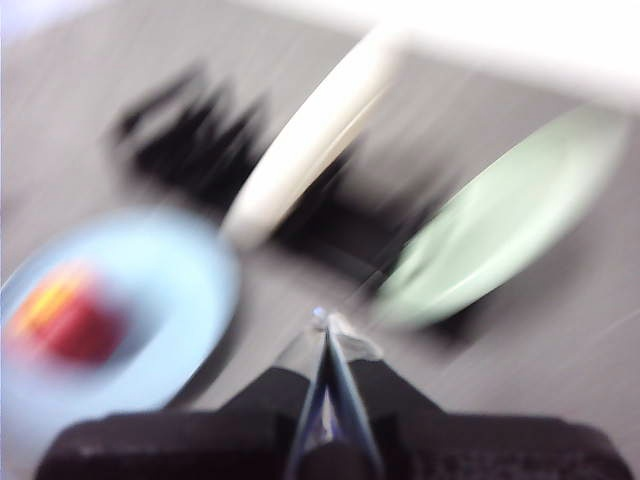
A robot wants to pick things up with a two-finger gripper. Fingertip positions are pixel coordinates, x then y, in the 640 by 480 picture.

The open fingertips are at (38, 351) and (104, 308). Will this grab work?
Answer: No

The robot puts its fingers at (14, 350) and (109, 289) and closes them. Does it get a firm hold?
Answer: Yes

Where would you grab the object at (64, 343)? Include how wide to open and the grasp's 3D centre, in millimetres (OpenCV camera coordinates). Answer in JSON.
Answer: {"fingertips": [[16, 363], [124, 298]], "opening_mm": 84, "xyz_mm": [-194, 69, 345]}

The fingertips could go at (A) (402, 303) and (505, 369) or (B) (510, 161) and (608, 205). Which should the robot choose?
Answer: B

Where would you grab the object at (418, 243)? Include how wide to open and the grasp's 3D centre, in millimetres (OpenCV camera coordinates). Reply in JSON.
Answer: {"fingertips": [[271, 120], [368, 128]], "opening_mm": 70, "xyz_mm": [-6, -82, 323]}

